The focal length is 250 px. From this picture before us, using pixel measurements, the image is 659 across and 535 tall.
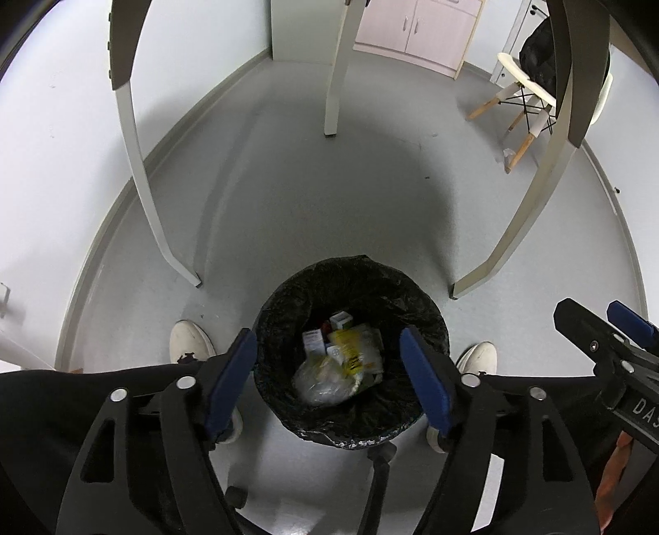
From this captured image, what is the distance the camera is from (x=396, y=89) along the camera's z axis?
1.019m

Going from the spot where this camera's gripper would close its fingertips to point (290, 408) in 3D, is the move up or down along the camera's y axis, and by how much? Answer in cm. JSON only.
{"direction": "down", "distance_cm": 14.5}

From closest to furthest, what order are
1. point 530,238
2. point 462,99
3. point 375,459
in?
point 375,459 → point 530,238 → point 462,99

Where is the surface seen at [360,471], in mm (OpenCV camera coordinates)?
(76, 454, 437)

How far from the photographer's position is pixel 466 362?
0.512 meters

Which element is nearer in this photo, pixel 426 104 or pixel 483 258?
pixel 483 258

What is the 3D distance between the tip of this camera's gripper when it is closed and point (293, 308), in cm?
25.3

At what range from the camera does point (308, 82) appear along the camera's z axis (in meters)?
0.986

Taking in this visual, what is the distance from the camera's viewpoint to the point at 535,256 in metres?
0.689

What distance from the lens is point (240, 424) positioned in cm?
46.3

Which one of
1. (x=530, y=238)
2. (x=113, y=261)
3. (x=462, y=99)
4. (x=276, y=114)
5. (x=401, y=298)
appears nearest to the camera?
(x=401, y=298)

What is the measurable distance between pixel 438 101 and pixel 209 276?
52.20 inches

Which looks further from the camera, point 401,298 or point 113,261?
point 113,261

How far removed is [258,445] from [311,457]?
4.76 inches

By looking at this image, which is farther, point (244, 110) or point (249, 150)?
point (244, 110)

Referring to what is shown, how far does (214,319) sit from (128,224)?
48.3 centimetres

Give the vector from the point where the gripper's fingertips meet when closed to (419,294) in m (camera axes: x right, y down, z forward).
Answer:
(0.130, 0.000, 0.210)

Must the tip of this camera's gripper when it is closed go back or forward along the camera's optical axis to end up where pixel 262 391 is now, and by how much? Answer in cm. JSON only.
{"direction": "forward", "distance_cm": 14.6}

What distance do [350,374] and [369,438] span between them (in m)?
0.196

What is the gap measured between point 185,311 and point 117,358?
273mm

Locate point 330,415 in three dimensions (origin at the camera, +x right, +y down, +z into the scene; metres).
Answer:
(0.005, 0.210, 0.323)

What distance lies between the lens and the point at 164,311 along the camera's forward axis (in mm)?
553

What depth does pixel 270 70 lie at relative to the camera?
1.052 metres

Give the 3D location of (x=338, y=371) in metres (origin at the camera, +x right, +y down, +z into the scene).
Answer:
(0.021, 0.178, 0.425)

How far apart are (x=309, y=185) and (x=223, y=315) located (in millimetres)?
439

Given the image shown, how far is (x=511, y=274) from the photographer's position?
652mm

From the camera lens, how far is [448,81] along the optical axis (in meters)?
1.180
